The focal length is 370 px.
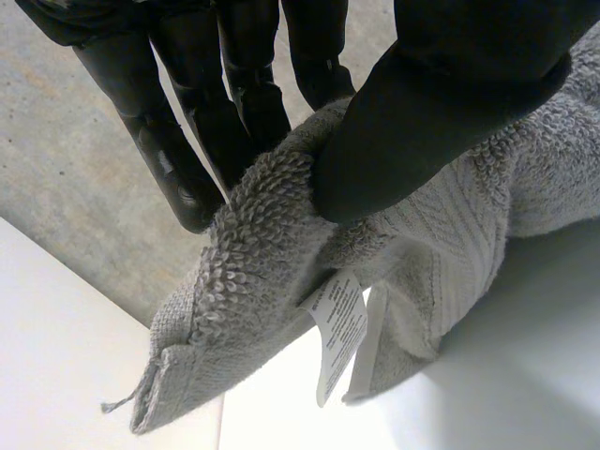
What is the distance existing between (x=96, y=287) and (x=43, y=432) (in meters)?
0.316

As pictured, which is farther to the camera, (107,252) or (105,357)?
(107,252)

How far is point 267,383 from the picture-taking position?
21.98 inches

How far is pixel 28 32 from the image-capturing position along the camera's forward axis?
603 millimetres

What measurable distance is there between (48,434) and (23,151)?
470 mm

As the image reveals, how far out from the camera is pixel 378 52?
26.77 inches

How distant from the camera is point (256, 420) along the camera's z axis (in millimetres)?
507

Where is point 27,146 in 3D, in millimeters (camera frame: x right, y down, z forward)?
(-467, -139, 623)

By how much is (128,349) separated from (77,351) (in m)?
0.093

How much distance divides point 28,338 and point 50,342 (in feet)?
0.087

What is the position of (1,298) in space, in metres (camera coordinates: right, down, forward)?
(-0.402, 0.095, 0.490)

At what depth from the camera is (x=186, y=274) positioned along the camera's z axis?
68.7 cm

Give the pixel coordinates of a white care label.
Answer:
[339,332]

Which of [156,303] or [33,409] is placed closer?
[33,409]

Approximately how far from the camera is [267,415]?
49.0 centimetres

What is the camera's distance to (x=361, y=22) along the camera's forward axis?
66.8 cm

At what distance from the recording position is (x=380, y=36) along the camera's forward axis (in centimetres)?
67.6

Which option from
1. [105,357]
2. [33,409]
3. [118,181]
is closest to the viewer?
[33,409]
